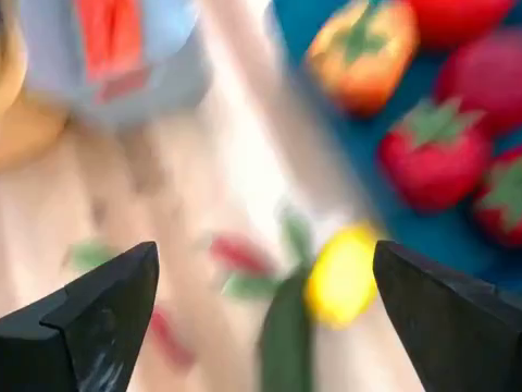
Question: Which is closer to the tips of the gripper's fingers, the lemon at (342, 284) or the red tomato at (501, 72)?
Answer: The lemon.

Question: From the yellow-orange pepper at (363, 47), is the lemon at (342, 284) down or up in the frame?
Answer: Down.

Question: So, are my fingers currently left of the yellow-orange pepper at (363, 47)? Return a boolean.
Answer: True

